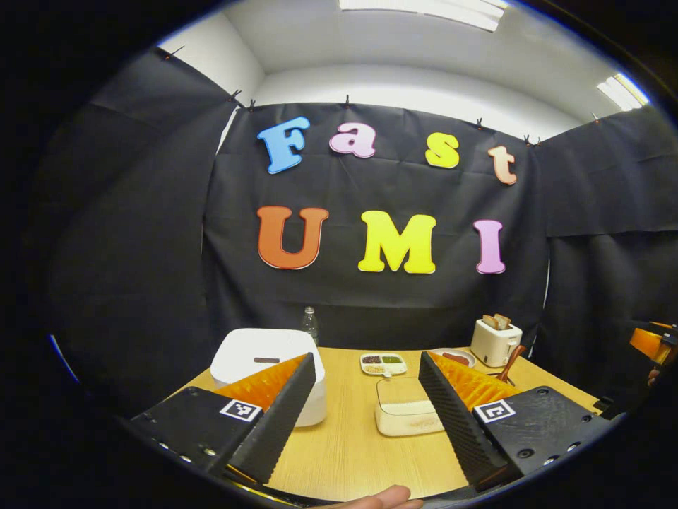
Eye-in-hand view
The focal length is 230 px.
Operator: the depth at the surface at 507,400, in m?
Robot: 0.051m
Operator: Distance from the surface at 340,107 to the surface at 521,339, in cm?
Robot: 161.7cm
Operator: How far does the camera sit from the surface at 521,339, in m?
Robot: 0.753m
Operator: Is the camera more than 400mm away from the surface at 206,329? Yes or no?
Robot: yes
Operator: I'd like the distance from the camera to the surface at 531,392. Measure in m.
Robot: 0.049m
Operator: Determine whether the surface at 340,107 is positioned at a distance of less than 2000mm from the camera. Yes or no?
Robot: yes
